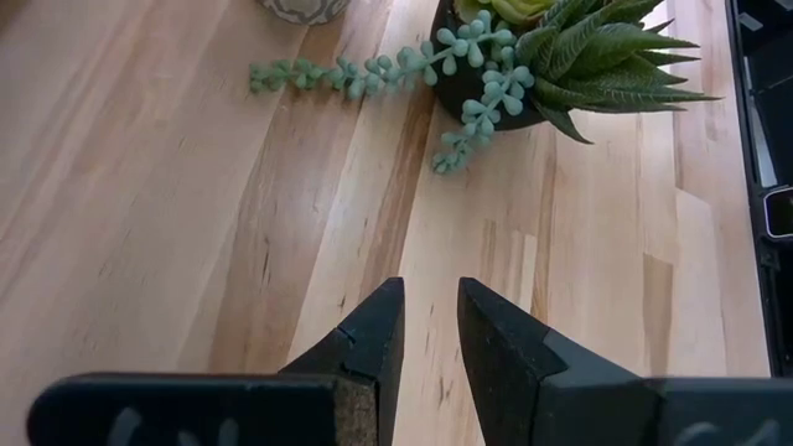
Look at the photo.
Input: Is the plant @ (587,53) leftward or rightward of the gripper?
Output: right
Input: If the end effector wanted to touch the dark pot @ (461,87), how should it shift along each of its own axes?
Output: right 0.024 m; up 0.052 m; forward 0.138 m
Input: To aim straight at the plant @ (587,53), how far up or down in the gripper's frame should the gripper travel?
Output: up 0.067 m
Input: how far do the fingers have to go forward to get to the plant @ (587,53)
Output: 0.098 m
